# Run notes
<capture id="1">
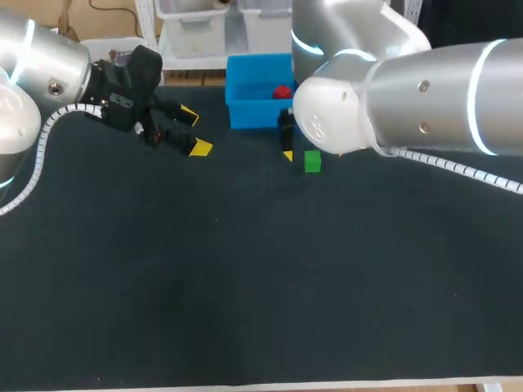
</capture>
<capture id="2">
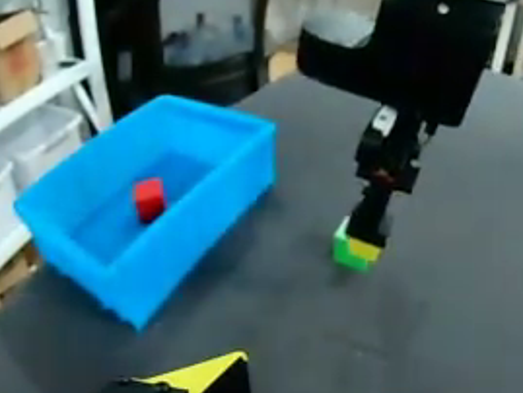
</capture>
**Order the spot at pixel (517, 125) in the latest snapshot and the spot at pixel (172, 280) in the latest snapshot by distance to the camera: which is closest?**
spot at pixel (172, 280) in the latest snapshot

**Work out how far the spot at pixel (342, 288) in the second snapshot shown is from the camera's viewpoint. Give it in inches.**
12.8

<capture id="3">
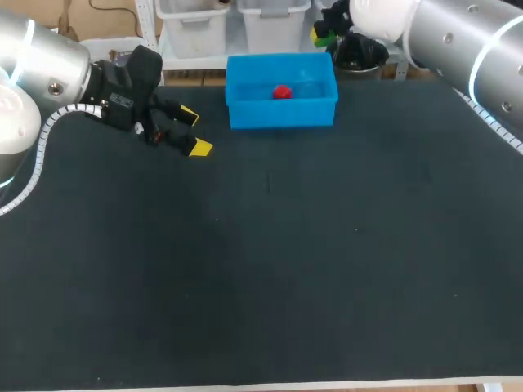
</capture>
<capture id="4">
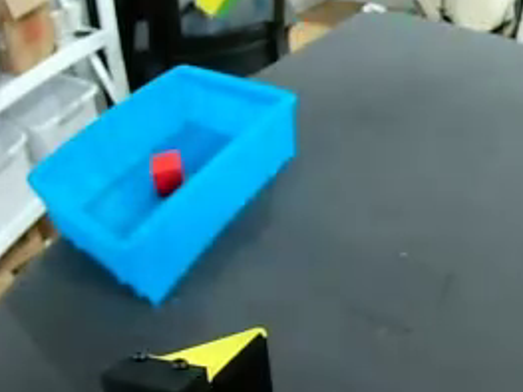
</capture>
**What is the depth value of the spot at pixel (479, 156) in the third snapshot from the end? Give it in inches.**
18.4

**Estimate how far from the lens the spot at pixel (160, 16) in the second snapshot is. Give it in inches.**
42.4

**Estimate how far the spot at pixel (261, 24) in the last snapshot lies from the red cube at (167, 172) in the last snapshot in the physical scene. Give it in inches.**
37.8

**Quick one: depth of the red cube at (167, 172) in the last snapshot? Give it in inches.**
15.7

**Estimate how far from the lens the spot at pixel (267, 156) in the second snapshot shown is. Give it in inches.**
16.3

